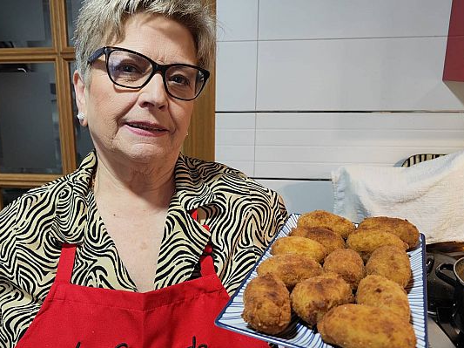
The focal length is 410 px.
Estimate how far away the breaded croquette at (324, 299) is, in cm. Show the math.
Edge pixels: (294, 313), (345, 280)
True size ≈ 7.6 cm
Size in pixels = √((345 - 294)² + (313 - 280)²) = 61 px
Depth = focal length · true size / size in pixels = 410 · 7.6 / 61 = 51.1 cm
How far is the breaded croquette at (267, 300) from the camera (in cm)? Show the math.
Edge pixels: (267, 273), (267, 334)
True size ≈ 7.2 cm
Size in pixels = 334 - 273 = 61 px
Depth = focal length · true size / size in pixels = 410 · 7.2 / 61 = 48.4 cm
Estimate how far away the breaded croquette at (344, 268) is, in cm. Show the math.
Edge pixels: (328, 254), (363, 277)
True size ≈ 6.1 cm
Size in pixels = √((363 - 328)² + (277 - 254)²) = 42 px
Depth = focal length · true size / size in pixels = 410 · 6.1 / 42 = 59.5 cm
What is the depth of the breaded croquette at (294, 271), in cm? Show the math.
Edge pixels: (257, 273), (322, 269)
True size ≈ 9.4 cm
Size in pixels = √((322 - 257)² + (273 - 269)²) = 65 px
Depth = focal length · true size / size in pixels = 410 · 9.4 / 65 = 59.3 cm
